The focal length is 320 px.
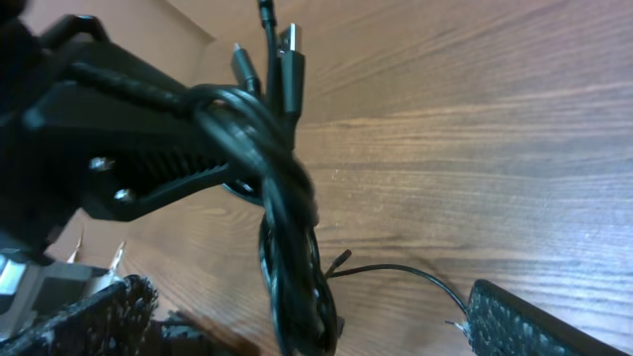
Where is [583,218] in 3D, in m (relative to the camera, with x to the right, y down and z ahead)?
(0.225, 0.035, 0.265)

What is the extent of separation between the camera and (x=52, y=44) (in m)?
0.131

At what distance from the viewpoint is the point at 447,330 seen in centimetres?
30.0

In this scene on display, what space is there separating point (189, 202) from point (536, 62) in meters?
0.677

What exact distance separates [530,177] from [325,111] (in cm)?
31.8

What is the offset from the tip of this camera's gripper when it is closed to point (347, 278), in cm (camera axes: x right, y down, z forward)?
(4.1, 9.0, 29.5)

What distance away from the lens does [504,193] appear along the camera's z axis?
31.1cm

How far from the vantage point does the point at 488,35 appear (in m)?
0.388

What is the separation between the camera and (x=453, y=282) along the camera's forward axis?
12.26 inches

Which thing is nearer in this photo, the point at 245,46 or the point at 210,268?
the point at 210,268

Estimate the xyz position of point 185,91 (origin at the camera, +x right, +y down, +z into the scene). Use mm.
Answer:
(-51, -34, 127)

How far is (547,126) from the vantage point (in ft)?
1.013

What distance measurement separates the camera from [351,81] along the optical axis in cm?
52.0

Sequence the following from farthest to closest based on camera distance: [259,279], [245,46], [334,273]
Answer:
[245,46], [259,279], [334,273]

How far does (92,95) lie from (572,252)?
34.0 centimetres

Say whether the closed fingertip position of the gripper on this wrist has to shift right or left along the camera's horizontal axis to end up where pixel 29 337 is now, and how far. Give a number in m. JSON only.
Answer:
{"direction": "left", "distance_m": 0.053}

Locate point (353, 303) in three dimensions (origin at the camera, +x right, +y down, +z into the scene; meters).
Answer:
(0.046, 0.148, 0.373)

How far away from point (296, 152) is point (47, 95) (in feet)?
1.451

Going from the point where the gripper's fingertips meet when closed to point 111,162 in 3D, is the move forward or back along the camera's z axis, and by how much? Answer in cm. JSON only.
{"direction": "forward", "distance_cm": 3.1}

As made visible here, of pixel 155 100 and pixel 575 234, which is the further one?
pixel 575 234

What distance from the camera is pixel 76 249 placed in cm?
81.6

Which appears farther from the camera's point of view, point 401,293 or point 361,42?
point 361,42

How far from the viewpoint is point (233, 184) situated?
144 millimetres

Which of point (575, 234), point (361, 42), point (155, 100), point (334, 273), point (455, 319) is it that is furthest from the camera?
point (361, 42)

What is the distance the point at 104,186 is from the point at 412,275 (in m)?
0.301

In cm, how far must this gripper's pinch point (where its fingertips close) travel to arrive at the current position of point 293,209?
2.7

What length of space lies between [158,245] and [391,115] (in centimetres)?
61.5
